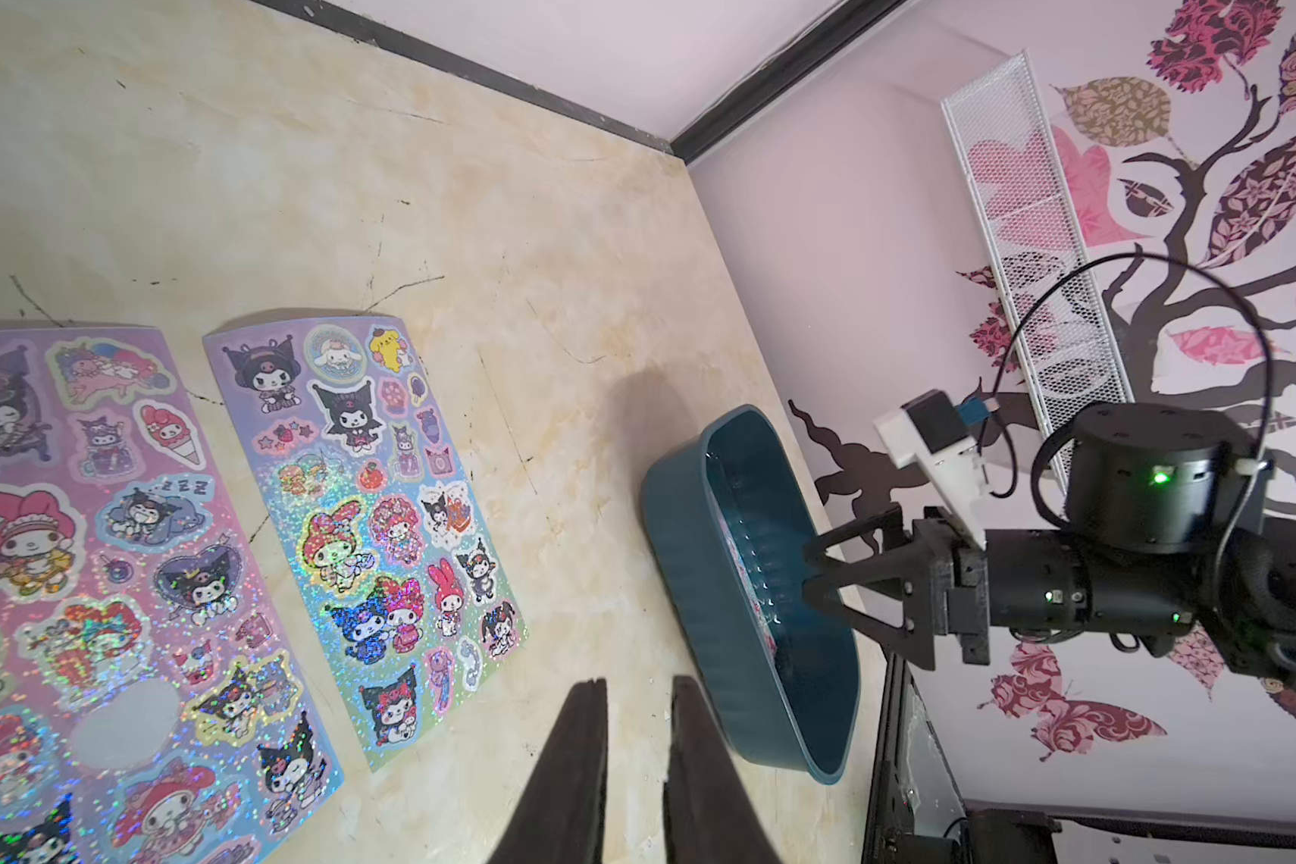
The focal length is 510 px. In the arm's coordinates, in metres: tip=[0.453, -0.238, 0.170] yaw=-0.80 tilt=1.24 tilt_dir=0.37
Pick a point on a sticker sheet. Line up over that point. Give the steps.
Sticker sheet: pixel (115, 745)
Spot straight below the gripper: (305, 744)
Gap right in the picture ≈ -0.051 m
Gap up in the picture ≈ -0.002 m
Picture right, in the arm's axes = (cos(yaw), sin(yaw)) = (cos(-0.80), sin(-0.80)) = (0.697, -0.717)
Picture up, in the arm's axes = (-sin(yaw), cos(yaw)) = (0.717, 0.697)
Move = gap right * picture right + gap up * picture up = -0.051 * (0.697, -0.717) + (-0.002) * (0.717, 0.697) = (-0.037, 0.035) m
Goal = tip + move = (0.453, -0.238) + (-0.037, 0.035) = (0.416, -0.203) m
Distance to move = sqrt((-0.037)^2 + 0.035^2) = 0.051 m
Lined up to begin with (within 0.02 m)? 0.051 >= 0.02, so no
